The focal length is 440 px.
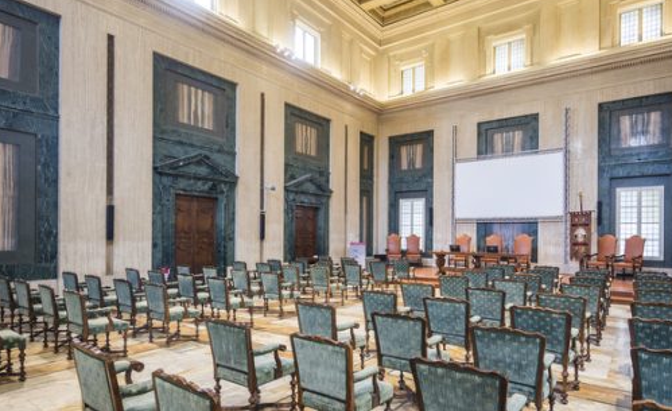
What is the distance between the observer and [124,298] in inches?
263

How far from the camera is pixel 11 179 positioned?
871 centimetres

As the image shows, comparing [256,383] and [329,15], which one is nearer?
[256,383]

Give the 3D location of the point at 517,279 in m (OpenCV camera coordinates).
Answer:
(2.71, 1.10, 6.33)

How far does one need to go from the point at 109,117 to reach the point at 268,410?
8581 millimetres

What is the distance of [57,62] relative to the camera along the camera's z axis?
9389mm

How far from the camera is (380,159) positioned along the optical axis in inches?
735

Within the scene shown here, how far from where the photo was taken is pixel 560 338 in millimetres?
3587

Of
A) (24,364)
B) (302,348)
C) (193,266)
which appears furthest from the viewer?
(193,266)

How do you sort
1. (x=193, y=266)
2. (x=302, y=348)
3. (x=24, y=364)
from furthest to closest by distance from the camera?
(x=193, y=266) > (x=24, y=364) > (x=302, y=348)

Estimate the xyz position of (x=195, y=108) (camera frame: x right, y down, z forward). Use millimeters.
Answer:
(-3607, -2493, 12074)

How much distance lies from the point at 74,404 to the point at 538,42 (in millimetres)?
16268

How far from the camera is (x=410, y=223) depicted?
701 inches

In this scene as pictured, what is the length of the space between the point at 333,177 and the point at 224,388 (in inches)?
489

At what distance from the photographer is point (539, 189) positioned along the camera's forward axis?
1453cm

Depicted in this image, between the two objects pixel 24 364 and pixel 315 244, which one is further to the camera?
pixel 315 244

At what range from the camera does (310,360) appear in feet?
9.62

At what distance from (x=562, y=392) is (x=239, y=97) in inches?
456

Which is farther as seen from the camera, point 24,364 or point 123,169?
point 123,169

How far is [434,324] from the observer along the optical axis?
4574mm

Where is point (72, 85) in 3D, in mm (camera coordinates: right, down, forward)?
(-5292, -2385, 9546)

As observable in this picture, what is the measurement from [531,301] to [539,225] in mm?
9070

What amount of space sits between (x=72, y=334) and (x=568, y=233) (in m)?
13.4
